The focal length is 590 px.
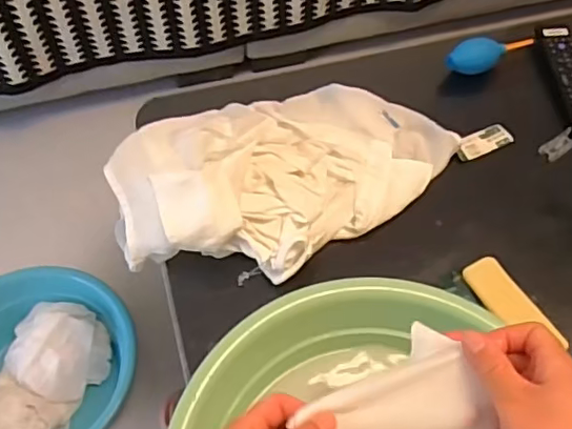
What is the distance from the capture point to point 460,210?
0.74 meters

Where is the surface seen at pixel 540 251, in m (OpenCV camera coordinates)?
(0.313, 0.046, 0.725)

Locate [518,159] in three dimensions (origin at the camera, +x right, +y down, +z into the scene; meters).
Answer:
(0.310, -0.073, 0.788)

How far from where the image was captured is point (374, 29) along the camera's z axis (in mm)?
1389

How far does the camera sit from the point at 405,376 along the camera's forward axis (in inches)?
14.91

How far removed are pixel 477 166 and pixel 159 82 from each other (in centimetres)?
89.4

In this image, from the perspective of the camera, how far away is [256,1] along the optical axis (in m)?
1.25

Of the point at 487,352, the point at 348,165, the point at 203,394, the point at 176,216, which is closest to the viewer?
the point at 487,352

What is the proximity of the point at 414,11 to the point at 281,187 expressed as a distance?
86.9 cm

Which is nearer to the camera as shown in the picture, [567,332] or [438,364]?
[438,364]

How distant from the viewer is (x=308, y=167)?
71.4cm

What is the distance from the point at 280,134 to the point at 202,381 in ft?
1.15

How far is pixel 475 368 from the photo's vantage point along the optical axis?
0.36 m

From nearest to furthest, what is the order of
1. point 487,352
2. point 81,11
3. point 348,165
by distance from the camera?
point 487,352 < point 348,165 < point 81,11

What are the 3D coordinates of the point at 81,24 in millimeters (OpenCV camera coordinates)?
(-406, -376, 1176)

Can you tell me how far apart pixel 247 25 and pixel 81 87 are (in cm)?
40.5

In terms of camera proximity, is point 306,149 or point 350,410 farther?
point 306,149

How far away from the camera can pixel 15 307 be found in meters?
1.02

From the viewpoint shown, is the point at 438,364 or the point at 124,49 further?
the point at 124,49

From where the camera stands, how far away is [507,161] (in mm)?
786

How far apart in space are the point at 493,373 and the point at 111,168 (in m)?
0.47

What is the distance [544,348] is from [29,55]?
3.734ft

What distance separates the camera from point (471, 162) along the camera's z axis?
0.78m
